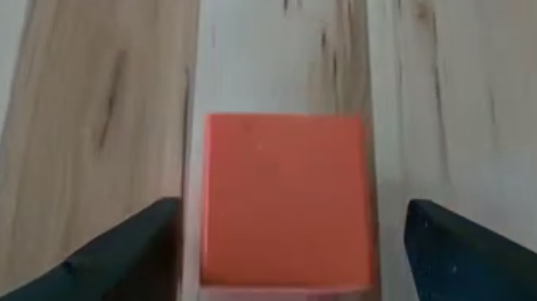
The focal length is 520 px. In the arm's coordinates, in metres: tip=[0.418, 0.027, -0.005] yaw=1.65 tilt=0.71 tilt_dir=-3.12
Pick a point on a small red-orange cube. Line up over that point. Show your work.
Small red-orange cube: at (284, 198)
Spot straight below the gripper: (304, 225)
Gap right in the picture: about -0.006 m
Gap up in the picture: about 0.000 m
Picture right, in the arm's axes = (cos(yaw), sin(yaw)) = (cos(1.65), sin(1.65)) = (-0.079, 0.997)
Picture up, in the arm's axes = (-sin(yaw), cos(yaw)) = (-0.997, -0.079)
Move = gap right * picture right + gap up * picture up = -0.006 * (-0.079, 0.997) + 0.000 * (-0.997, -0.079) = (0.000, -0.006) m
New position = tip + move = (0.418, 0.027) + (0.000, -0.006) = (0.418, 0.021) m
Distance to move = sqrt(0.000^2 + (-0.006)^2) = 0.006 m
Lined up already (within 0.02 m)? 0.006 < 0.02, so yes
